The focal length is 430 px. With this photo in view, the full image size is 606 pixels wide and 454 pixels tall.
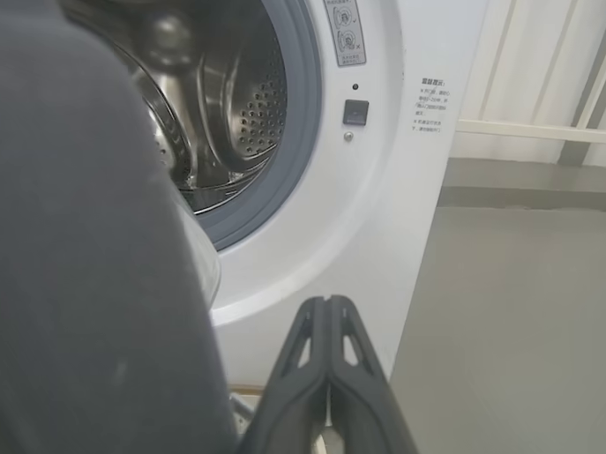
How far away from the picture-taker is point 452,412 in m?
0.65

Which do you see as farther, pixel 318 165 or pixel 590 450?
pixel 590 450

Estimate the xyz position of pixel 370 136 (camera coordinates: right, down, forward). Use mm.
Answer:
(60, -80, 388)

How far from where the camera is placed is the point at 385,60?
0.35 metres

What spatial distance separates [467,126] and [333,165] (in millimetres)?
1008

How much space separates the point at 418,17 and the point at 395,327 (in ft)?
1.07

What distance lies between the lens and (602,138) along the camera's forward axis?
138.0 centimetres

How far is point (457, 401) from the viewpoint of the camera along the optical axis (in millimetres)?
664

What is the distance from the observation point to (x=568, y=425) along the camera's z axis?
632mm

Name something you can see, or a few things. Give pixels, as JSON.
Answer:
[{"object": "door", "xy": [4, 276]}]

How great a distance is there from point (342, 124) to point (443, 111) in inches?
3.44

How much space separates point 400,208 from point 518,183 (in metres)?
1.06

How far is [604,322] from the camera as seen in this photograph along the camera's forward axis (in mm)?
850

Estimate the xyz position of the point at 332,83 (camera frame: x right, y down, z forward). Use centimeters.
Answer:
(2.6, -11.8, 36.3)

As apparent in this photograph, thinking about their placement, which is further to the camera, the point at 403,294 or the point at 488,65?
the point at 488,65

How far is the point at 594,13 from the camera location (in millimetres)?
1198

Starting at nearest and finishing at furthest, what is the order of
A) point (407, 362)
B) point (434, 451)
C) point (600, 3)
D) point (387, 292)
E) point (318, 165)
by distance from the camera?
point (318, 165), point (387, 292), point (434, 451), point (407, 362), point (600, 3)

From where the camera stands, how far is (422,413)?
0.64 m
